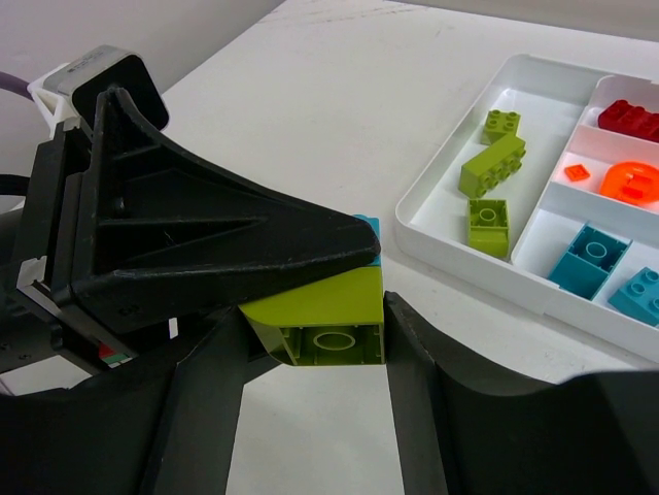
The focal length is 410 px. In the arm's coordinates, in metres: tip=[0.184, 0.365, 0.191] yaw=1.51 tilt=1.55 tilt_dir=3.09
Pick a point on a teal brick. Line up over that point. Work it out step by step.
Teal brick: at (371, 223)
Where the gripper would land: (317, 302)
Gap right in the image ≈ 0.023 m
Gap up in the image ≈ 0.012 m
Image right, in the arm's axes = (cos(yaw), sin(yaw)) = (cos(1.51), sin(1.51)) = (0.061, 0.998)
Image up, in the arm's axes = (-sin(yaw), cos(yaw)) = (-0.998, 0.061)
Move = gap right × image right + gap up × image up = 0.023 × (0.061, 0.998) + 0.012 × (-0.998, 0.061) = (-0.011, 0.024) m
Target = tip + move = (0.184, 0.365) + (-0.011, 0.024) = (0.173, 0.389) m
Length of the move = √((-0.011)² + 0.024²) = 0.026 m
Lined up already (within 0.02 m)? 0.026 ≥ 0.02, so no
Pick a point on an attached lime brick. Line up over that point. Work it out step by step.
Attached lime brick: at (332, 321)
Where the gripper would land: (317, 302)
Gap right in the image ≈ 0.009 m
Gap up in the image ≈ -0.021 m
Image right, in the arm's axes = (cos(yaw), sin(yaw)) = (cos(1.51), sin(1.51)) = (0.061, 0.998)
Image up, in the arm's axes = (-sin(yaw), cos(yaw)) = (-0.998, 0.061)
Move = gap right × image right + gap up × image up = 0.009 × (0.061, 0.998) + (-0.021) × (-0.998, 0.061) = (0.022, 0.008) m
Target = tip + move = (0.184, 0.365) + (0.022, 0.008) = (0.206, 0.373) m
Length of the move = √(0.022² + 0.008²) = 0.023 m
Lined up already (within 0.02 m)? 0.023 ≥ 0.02, so no
